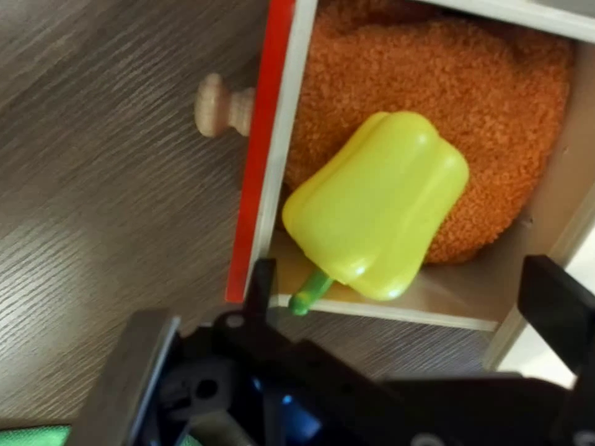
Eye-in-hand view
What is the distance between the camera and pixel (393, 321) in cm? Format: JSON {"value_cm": 31.2}
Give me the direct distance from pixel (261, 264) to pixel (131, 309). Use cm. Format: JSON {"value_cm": 16.0}
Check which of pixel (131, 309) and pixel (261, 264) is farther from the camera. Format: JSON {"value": "pixel (131, 309)"}
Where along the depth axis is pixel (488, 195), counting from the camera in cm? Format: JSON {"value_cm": 17.5}
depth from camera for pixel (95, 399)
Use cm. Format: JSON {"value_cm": 8.9}
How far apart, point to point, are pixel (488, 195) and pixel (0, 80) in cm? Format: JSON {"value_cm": 20.9}
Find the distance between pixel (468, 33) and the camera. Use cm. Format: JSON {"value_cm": 15.5}
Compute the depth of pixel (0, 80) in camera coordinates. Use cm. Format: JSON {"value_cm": 20.2}
